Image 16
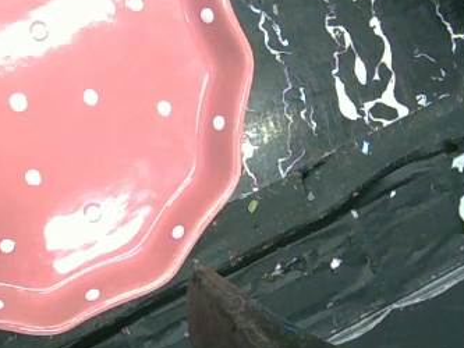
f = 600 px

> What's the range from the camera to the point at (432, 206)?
39.1 centimeters.
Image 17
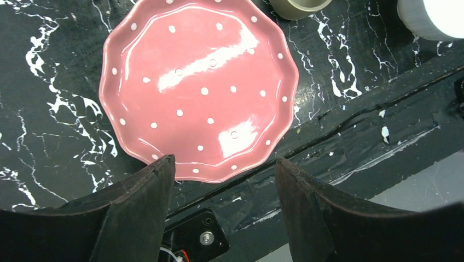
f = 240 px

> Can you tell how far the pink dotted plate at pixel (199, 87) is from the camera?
24.7 centimeters.
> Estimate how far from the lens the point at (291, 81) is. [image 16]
34.5 centimeters.
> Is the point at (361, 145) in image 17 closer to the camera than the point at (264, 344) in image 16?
No.
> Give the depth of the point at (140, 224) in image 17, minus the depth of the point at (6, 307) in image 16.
-13.7 centimeters.
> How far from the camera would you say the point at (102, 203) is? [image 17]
7.5 centimeters.
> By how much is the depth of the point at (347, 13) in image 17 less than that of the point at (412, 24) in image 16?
6.2 centimeters.
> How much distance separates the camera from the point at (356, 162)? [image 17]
34.8 centimeters.
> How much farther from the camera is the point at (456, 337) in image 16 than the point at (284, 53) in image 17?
15.3 centimeters.
